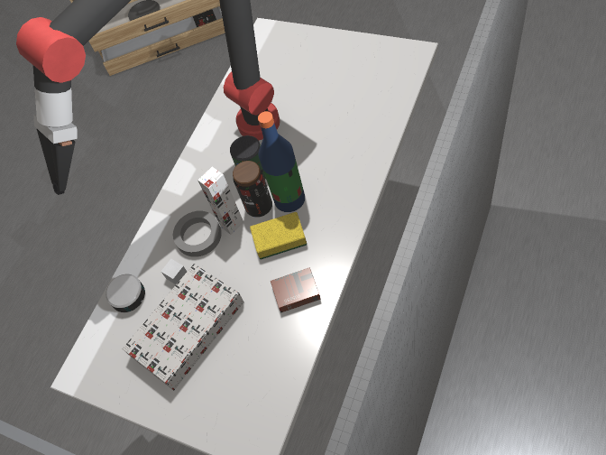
At what distance from the camera does the box @ (x=295, y=290) appear (centimeters)?
140
How far is the can @ (x=125, y=292) from where the picture was taken (centimeters)?
145
How much distance lies between the can @ (x=125, y=292) and the block @ (x=173, y=271), point to point (centimeters)?
12
Please verify whether the lens is less than 60 centimeters from the surface at (x=251, y=152).
No.
